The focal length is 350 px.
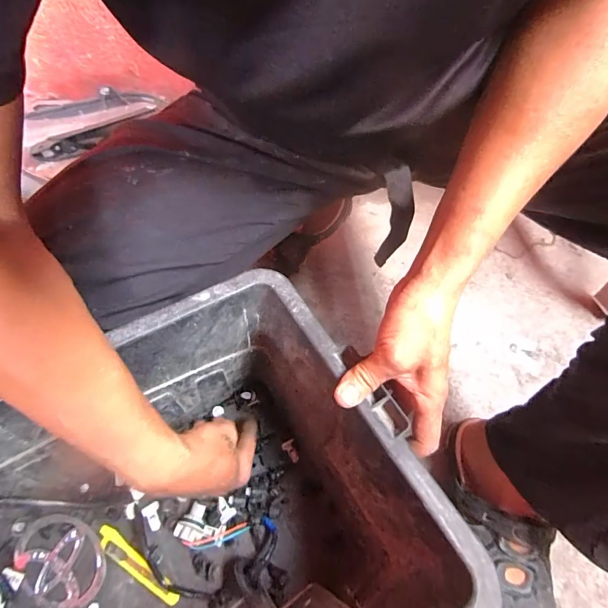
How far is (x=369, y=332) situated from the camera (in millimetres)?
609

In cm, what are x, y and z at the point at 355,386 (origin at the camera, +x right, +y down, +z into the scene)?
(4.1, 6.7, 29.4)

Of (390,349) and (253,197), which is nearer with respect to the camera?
(390,349)

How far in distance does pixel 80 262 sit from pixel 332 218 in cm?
40.2

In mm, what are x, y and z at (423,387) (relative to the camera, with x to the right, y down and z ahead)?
(96, 66, 294)

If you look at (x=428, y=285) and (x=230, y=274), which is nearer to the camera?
(x=428, y=285)

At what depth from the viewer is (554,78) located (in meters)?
0.236

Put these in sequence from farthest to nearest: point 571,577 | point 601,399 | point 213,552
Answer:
1. point 571,577
2. point 213,552
3. point 601,399

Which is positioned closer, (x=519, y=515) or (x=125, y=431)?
(x=125, y=431)

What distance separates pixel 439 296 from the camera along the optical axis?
0.921ft

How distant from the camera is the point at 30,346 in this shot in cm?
21.4

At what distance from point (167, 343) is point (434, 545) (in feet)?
0.904

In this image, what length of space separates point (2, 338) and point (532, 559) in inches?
21.38

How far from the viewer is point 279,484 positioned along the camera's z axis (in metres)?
0.452

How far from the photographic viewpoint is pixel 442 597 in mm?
255

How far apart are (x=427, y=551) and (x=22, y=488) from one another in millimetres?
395

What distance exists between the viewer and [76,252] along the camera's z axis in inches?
11.32

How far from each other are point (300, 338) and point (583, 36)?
301 millimetres

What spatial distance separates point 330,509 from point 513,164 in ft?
1.377

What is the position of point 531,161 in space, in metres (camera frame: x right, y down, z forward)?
(0.166, -0.105, 0.257)

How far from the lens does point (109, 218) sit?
0.998 ft

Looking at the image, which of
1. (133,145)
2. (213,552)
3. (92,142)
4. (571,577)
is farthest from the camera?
(92,142)

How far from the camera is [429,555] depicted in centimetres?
29.1
